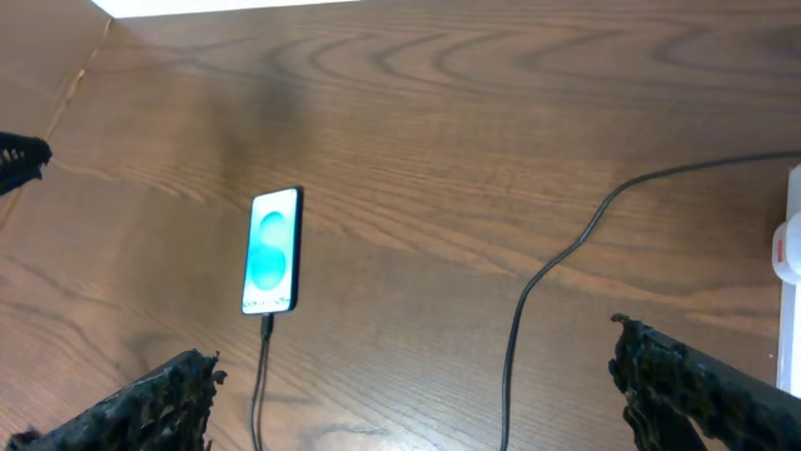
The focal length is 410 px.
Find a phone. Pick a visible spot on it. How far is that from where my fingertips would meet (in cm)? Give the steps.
Where the fingertips would meet: pixel (395, 372), depth ≈ 9.5 cm
Phone: pixel (277, 212), depth ≈ 52.1 cm
Ahead = object depth - fingertip depth = 52.1 - 9.5 = 42.6 cm
Right of the fingertips ≈ -15.2 cm
Down from the fingertips ≈ -4.9 cm
Total distance = sqrt(ahead^2 + right^2 + down^2) = sqrt(42.6^2 + (-15.2)^2 + (-4.9)^2) = 45.5 cm
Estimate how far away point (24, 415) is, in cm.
59.8
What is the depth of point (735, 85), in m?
0.373
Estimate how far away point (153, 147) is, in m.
0.681
